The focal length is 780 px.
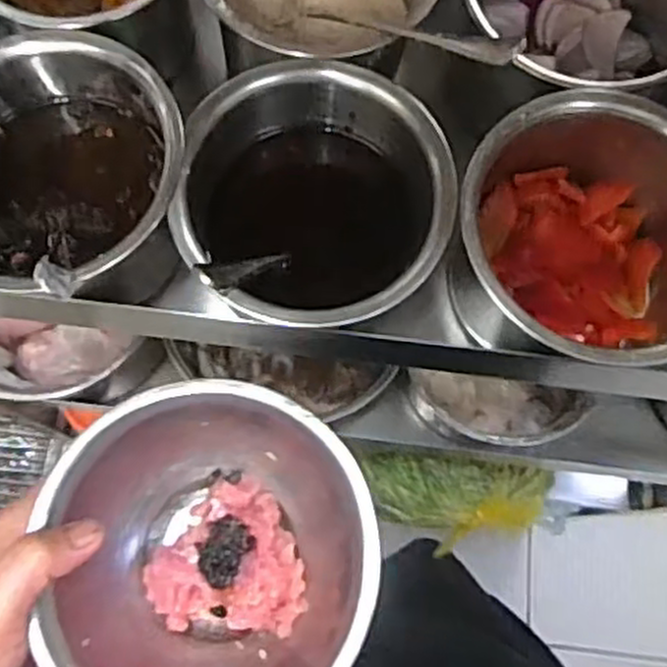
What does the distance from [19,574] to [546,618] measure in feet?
4.462

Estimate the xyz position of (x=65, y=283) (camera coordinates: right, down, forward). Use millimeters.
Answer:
(-102, -19, 294)

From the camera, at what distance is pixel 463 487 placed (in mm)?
823

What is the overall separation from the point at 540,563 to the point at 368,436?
3.033ft

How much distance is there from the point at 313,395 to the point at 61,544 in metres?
0.352

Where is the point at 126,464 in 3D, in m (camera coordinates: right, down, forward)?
(-0.101, 0.063, 0.384)

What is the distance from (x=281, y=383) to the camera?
679mm

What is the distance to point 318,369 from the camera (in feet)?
2.237

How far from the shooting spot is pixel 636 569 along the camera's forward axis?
1513mm

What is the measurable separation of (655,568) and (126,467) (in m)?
1.365

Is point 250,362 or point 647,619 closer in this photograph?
point 250,362

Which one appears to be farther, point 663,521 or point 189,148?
point 663,521

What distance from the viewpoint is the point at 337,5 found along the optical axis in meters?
0.409

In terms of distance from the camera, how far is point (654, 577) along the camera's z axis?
1509 millimetres

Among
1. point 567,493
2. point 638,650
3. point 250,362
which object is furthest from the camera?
point 638,650

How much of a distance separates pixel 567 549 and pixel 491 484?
0.794 metres

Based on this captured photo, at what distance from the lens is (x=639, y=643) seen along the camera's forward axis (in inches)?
59.20

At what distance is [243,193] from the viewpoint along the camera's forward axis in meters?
0.377

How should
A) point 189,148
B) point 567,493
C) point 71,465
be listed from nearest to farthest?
point 189,148
point 71,465
point 567,493

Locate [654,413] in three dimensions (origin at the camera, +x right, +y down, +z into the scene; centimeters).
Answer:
(28.6, 6.9, 72.2)

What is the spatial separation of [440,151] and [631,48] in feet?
0.534

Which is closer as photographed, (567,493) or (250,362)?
(250,362)

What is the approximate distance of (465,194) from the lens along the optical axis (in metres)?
0.325
